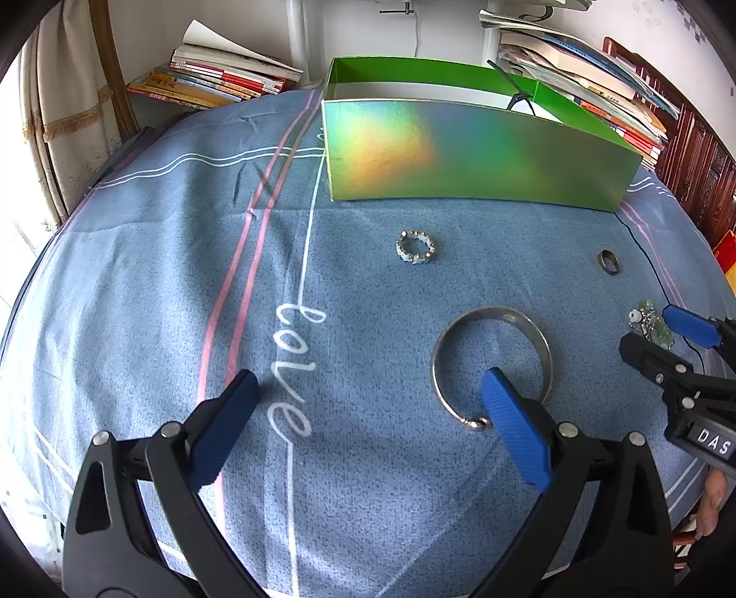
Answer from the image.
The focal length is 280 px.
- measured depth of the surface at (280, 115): 298 mm
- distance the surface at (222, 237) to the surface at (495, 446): 194 mm
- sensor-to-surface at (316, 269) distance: 151 mm
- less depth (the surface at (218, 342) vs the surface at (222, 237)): The surface at (218, 342)
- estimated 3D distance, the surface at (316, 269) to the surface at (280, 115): 271 mm
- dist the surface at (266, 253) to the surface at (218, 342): 61 mm
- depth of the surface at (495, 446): 96 mm
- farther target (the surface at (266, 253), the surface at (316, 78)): The surface at (316, 78)
